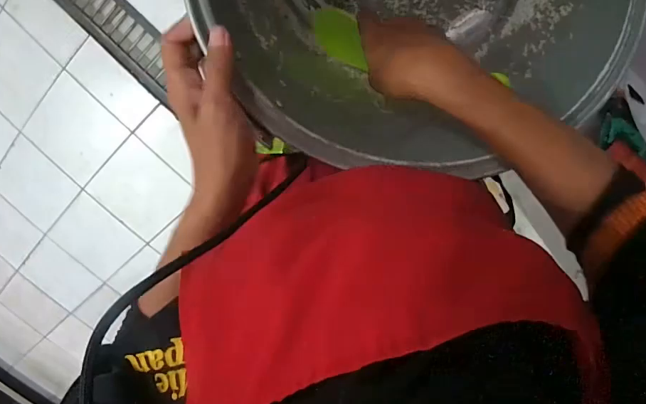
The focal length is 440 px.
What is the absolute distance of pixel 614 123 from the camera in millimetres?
595

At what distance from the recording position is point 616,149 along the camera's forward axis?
0.61 metres

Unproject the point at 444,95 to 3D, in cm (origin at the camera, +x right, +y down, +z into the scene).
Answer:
(8.7, -7.3, 29.6)

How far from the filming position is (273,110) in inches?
12.98

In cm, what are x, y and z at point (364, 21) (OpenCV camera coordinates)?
(4.1, -16.1, 36.9)

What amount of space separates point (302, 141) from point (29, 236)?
157.6cm

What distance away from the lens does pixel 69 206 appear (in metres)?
1.36

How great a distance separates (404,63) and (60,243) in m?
1.57

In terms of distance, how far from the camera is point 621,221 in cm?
23.0

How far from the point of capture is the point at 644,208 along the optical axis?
22.4 centimetres

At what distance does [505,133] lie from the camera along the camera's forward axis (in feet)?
0.93

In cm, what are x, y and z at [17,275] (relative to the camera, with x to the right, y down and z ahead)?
(-128.2, 34.6, 150.9)

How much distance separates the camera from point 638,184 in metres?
0.26

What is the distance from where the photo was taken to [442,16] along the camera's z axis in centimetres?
51.8
